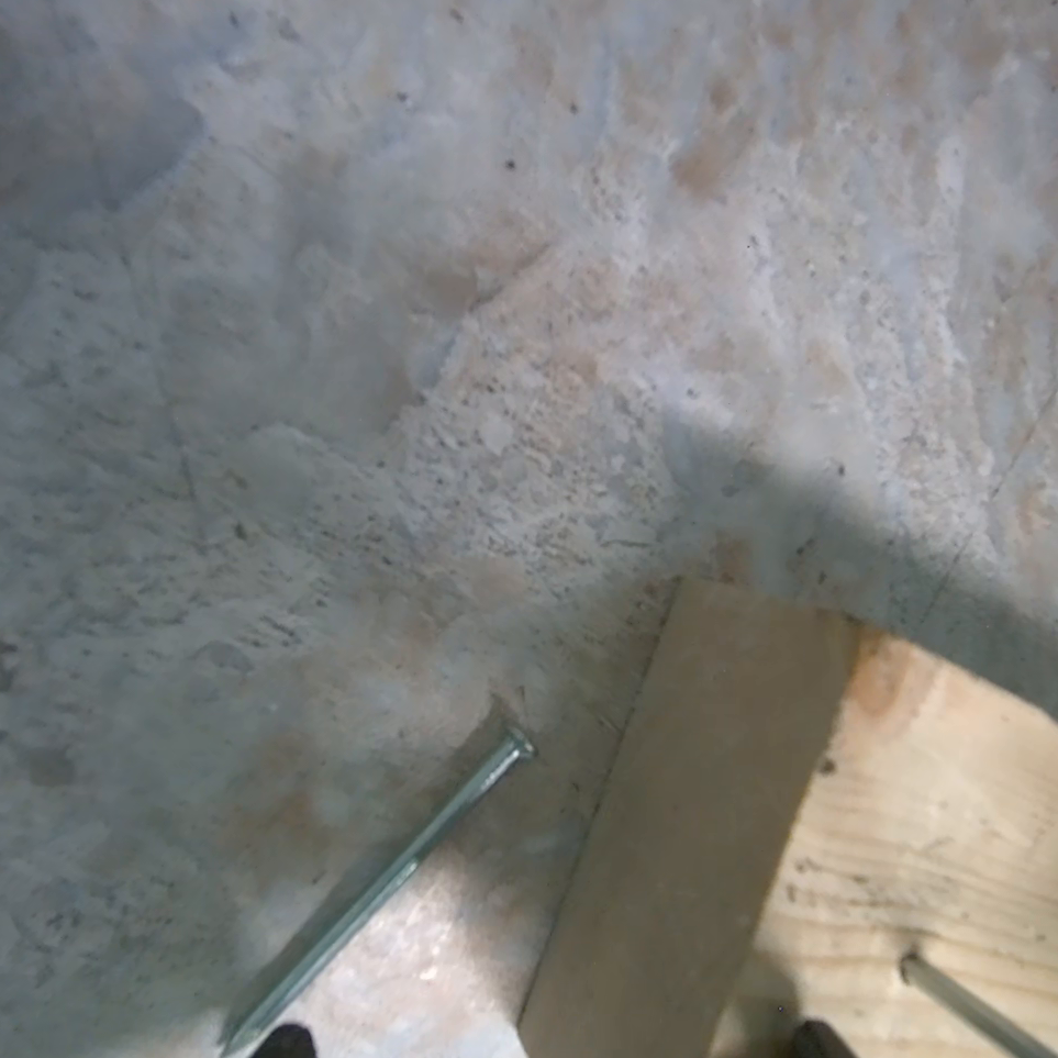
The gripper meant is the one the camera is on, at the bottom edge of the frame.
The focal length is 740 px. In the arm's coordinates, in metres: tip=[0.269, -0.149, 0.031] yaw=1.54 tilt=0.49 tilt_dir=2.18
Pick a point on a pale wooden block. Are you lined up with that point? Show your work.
Pale wooden block: at (848, 808)
Spot straight below the gripper: (485, 941)
Offset right in the image: about 0.033 m
Offset up in the image: about 0.031 m
Image right, in the arm's axes = (cos(yaw), sin(yaw)) = (cos(1.54), sin(1.54)) = (0.031, 1.000)
Image up, in the arm's axes = (-sin(yaw), cos(yaw)) = (-1.000, 0.031)
Move = offset right * image right + offset up * image up = 0.033 * (0.031, 1.000) + 0.031 * (-1.000, 0.031) = (-0.030, 0.034) m
New position = tip + move = (0.269, -0.149) + (-0.030, 0.034) = (0.239, -0.115) m
Length of the move = sqrt((-0.030)^2 + 0.034^2) = 0.045 m
Lined up (within 0.02 m)? 0.045 >= 0.02, so no
